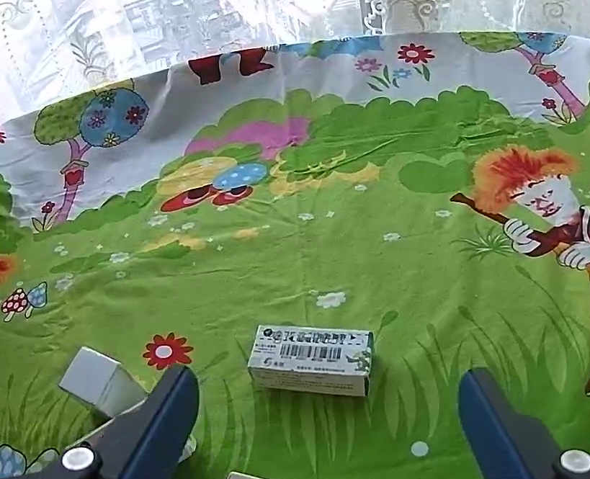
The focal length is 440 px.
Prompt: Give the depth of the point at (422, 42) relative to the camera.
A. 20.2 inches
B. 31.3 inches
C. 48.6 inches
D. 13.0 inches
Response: A

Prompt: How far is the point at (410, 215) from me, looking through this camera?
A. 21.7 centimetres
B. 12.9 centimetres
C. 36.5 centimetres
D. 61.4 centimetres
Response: C

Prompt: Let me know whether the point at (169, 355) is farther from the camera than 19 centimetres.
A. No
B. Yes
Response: B

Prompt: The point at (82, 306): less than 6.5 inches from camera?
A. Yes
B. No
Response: B

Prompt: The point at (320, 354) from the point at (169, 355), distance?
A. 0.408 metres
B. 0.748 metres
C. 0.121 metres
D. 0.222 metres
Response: C

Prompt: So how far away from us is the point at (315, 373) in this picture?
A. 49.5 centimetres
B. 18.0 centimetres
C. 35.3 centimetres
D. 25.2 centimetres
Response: D

